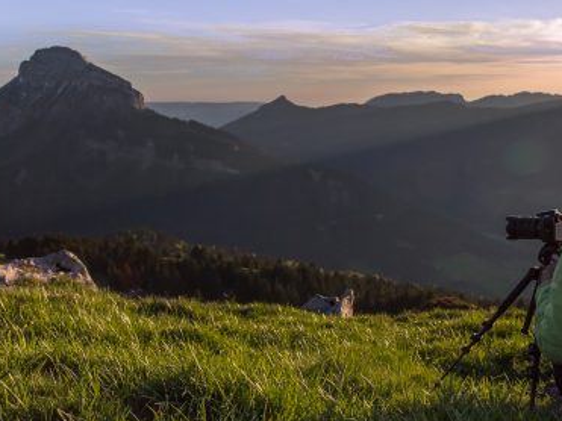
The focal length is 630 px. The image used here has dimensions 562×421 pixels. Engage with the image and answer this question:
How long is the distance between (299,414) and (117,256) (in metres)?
68.2

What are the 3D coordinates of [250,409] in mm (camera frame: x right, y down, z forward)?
(-200, 1338, 4253)

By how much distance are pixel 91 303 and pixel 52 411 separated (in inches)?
215

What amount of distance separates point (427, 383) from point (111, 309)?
4930 millimetres

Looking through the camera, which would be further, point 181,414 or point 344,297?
point 344,297

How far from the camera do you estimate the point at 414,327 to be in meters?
12.5

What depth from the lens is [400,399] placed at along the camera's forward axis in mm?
4823

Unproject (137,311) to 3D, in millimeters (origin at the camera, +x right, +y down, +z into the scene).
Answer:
(-2454, 1730, 10996)

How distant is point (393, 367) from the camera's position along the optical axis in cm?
671

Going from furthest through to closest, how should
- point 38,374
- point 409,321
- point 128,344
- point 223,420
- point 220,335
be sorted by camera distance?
1. point 409,321
2. point 220,335
3. point 128,344
4. point 38,374
5. point 223,420

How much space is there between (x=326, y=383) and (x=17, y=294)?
5427 millimetres

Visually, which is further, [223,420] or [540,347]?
[540,347]

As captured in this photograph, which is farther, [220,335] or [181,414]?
[220,335]

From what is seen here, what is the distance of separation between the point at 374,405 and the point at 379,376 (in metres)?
1.10

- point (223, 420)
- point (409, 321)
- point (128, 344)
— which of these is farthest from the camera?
point (409, 321)

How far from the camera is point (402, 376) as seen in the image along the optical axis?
587cm

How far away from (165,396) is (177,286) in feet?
213

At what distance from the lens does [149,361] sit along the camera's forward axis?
17.2ft

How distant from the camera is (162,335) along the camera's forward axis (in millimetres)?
7740

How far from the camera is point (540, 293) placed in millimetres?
5181

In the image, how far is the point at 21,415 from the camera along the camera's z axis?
4160mm

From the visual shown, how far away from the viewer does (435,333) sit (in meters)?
11.3

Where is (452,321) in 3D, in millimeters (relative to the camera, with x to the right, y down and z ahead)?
(3467, 2255, 12603)
